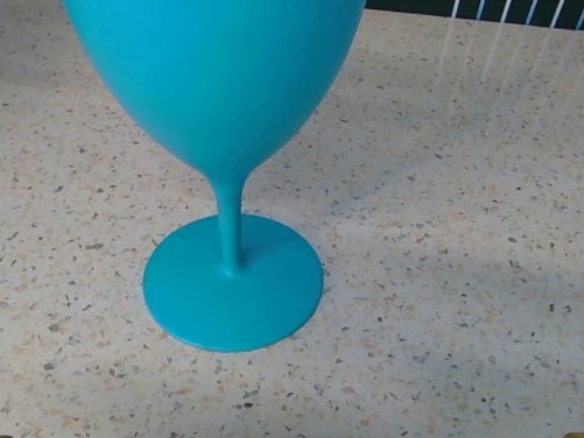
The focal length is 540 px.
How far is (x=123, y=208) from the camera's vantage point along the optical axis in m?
0.25

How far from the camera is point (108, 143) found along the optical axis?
0.29 metres

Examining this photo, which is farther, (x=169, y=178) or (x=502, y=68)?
(x=502, y=68)

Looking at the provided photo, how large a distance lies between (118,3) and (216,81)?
0.082ft

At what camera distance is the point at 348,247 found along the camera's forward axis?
0.782 ft

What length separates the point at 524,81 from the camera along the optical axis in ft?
1.17

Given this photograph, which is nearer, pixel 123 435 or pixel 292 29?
pixel 292 29

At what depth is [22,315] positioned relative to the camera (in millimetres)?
204

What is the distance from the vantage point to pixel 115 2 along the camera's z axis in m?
0.11

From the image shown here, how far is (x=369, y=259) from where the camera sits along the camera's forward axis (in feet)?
0.77

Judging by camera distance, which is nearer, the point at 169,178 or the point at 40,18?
the point at 169,178

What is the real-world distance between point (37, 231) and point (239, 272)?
9.7 cm

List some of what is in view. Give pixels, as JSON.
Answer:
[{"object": "blue glass", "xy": [229, 55]}]

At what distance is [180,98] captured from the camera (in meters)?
0.13

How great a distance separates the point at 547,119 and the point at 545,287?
13.8 centimetres

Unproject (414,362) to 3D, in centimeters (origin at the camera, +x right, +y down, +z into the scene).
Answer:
(4.5, 5.3, 19.6)

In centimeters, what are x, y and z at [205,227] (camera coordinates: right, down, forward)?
(-3.9, 0.4, 24.1)

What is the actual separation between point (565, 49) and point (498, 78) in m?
0.07
